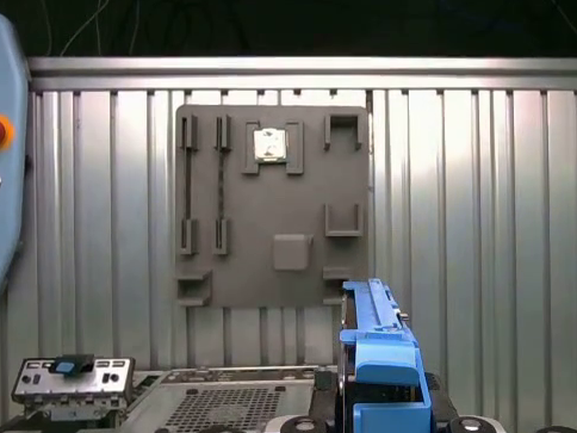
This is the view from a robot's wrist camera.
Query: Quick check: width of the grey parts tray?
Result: Roughly 0.201 m.
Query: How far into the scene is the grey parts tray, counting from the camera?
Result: Estimated at 0.508 m.
